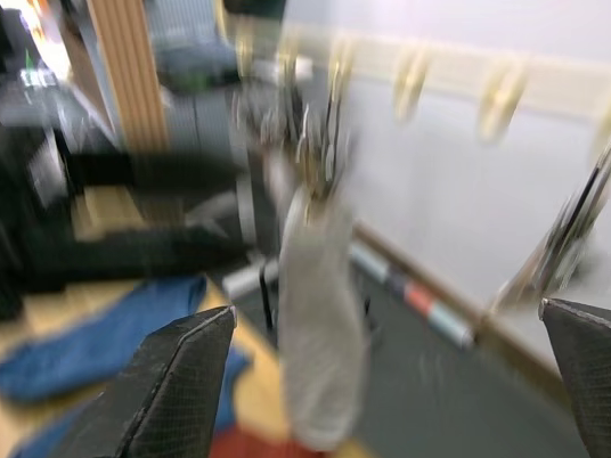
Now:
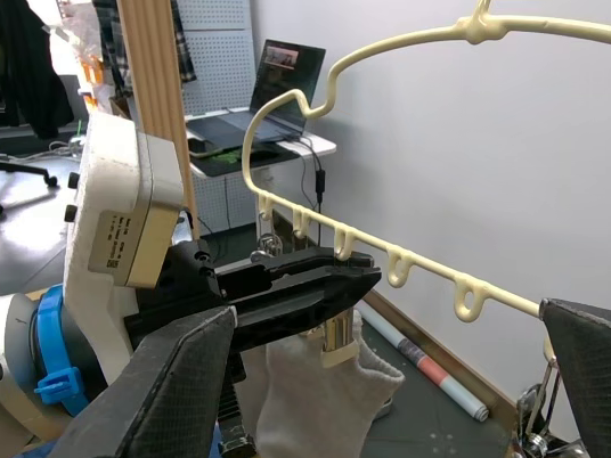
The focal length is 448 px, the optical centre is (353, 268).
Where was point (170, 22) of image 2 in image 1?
out of view
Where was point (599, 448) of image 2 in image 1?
on the gripper
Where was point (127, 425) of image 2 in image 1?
on the gripper
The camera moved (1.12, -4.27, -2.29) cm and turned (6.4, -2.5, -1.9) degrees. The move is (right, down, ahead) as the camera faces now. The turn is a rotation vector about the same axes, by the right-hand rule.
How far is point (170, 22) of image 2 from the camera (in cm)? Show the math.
Match in image 1: out of view, so can't triangulate
Depth: about 41.0 cm
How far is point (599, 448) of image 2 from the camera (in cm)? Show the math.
Match in image 1: it moves with the camera, so can't triangulate
Depth: about 8.2 cm
